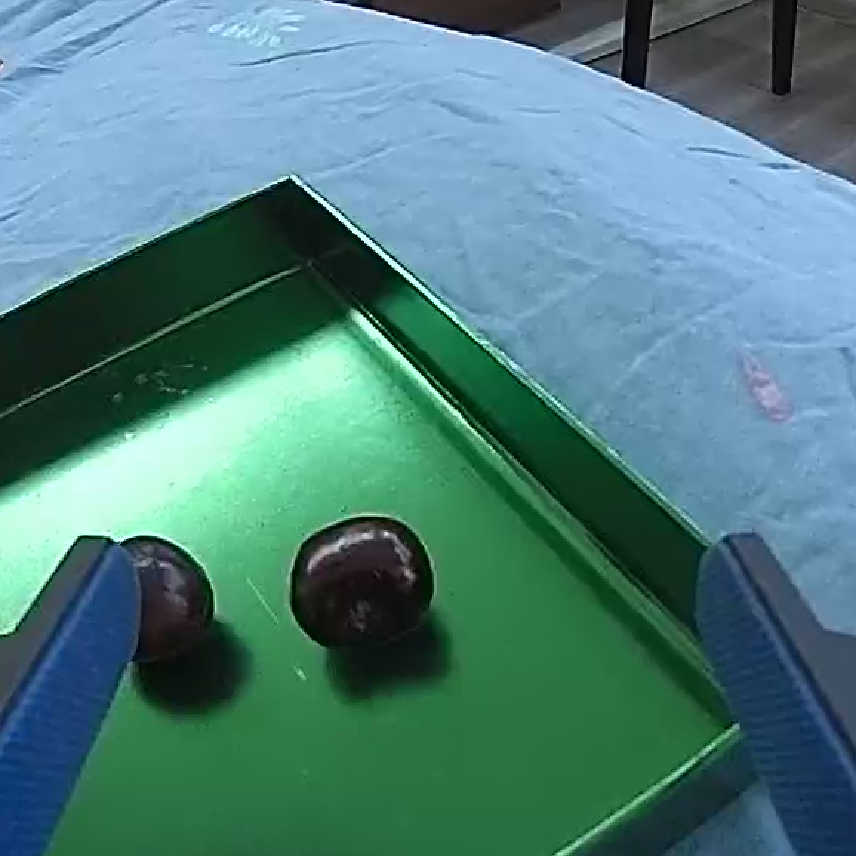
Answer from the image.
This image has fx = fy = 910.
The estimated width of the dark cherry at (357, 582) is 0.029 meters.
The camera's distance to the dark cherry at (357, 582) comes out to 0.175 meters.
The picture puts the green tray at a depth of 0.153 meters.
